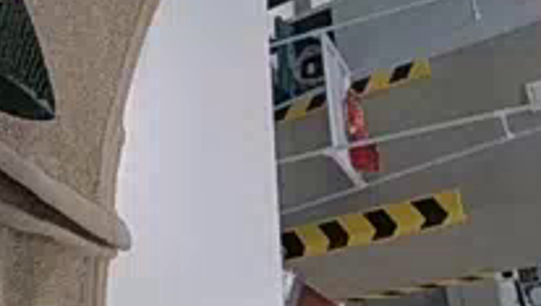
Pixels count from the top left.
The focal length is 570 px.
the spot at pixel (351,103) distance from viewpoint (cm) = 217
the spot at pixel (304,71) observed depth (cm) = 270
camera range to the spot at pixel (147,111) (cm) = 36
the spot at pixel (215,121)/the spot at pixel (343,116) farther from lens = spot at pixel (343,116)
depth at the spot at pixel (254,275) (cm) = 42
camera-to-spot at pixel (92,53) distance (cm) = 30
